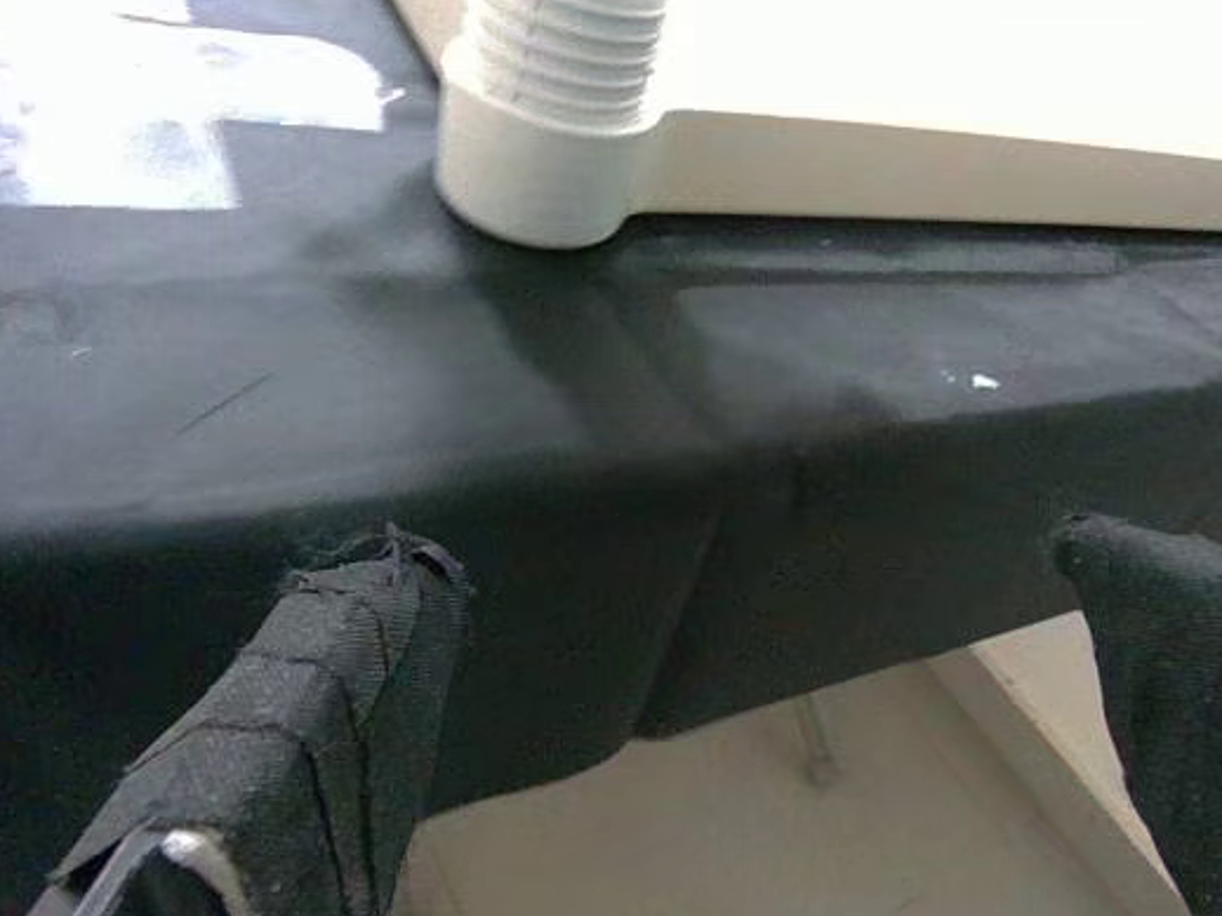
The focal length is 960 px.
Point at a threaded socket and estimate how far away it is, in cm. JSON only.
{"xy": [556, 90], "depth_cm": 21.9}
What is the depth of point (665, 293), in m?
0.24
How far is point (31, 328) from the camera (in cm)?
17.0
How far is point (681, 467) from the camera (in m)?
0.20
